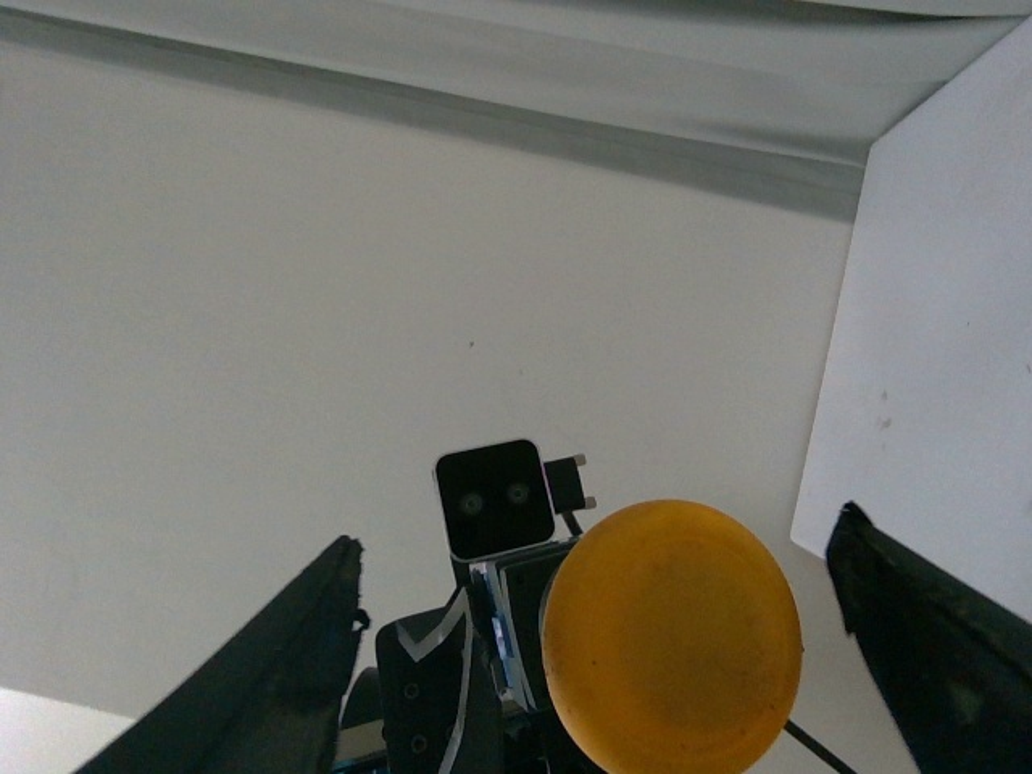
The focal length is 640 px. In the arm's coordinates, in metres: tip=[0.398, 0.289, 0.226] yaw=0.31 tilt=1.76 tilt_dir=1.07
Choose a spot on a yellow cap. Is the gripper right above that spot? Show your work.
Yellow cap: pixel (669, 637)
Going straight down, the gripper lands at: (579, 542)
Gap right in the picture ≈ -0.010 m (measured parallel to the ground, though from here the point appears right of the landing spot)
Gap up in the picture ≈ -0.008 m
Picture right, in the arm's axes = (cos(yaw), sin(yaw)) = (cos(0.31), sin(0.31)) = (0.952, 0.305)
Picture up, in the arm's axes = (-sin(yaw), cos(yaw)) = (-0.305, 0.952)
Move = gap right × picture right + gap up × picture up = -0.010 × (0.952, 0.305) + (-0.008) × (-0.305, 0.952) = (-0.007, -0.011) m
Target = tip + move = (0.398, 0.289) + (-0.007, -0.011) = (0.391, 0.278) m
Length of the move = √((-0.007)² + (-0.011)²) = 0.013 m
Lined up (within 0.02 m)? 0.013 < 0.02, so yes
